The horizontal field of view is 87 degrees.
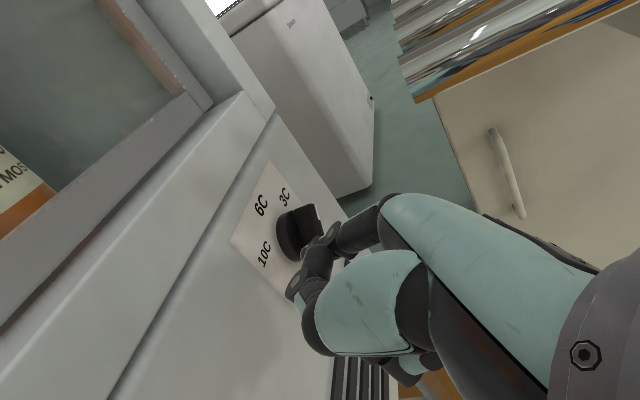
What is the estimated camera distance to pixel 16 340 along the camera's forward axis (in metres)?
0.117

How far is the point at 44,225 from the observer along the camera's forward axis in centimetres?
15.1

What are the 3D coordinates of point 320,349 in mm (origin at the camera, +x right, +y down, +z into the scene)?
(0, 51, 116)

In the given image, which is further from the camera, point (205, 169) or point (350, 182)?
point (350, 182)

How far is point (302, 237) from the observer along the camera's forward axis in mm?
256

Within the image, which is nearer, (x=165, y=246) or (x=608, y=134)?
(x=165, y=246)

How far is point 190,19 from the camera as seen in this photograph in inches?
10.11

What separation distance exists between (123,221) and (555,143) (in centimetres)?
36.4

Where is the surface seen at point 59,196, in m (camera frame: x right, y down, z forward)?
(-0.124, -0.002, 0.161)

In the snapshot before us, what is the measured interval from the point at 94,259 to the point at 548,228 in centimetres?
43.2

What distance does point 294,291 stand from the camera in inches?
5.91

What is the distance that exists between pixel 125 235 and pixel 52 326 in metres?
0.044

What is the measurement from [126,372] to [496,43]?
187 mm

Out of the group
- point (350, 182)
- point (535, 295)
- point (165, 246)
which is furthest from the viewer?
point (350, 182)

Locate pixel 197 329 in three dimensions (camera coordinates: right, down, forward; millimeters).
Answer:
(-60, 64, 167)

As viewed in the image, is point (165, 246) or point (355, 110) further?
point (355, 110)

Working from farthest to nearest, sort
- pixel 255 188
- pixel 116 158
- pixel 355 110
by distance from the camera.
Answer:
pixel 355 110 → pixel 255 188 → pixel 116 158

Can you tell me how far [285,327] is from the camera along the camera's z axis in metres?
0.227

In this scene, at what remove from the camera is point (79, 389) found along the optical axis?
0.117 m

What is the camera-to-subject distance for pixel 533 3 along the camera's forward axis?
113 mm

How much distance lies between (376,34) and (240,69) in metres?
3.830

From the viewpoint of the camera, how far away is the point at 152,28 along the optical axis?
0.256m

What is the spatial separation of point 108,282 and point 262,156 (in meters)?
0.158
